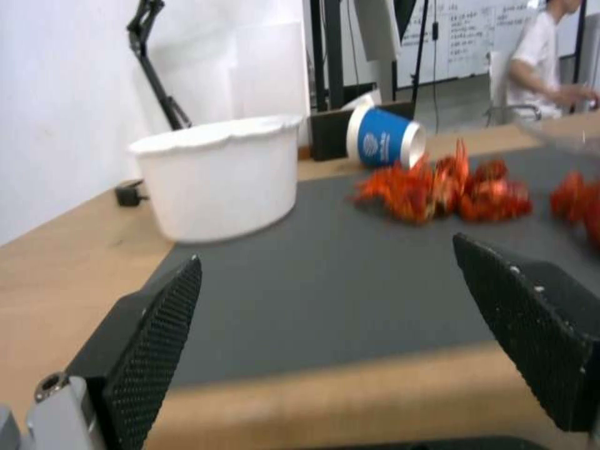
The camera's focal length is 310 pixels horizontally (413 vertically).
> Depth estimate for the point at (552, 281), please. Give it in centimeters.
~8.0 centimeters
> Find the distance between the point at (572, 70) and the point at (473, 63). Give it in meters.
~0.872 meters
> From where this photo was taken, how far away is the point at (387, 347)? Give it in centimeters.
~18.4 centimeters
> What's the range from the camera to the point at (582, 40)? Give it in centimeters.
~237.6 centimeters
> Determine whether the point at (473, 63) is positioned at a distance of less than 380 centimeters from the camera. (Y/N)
Y
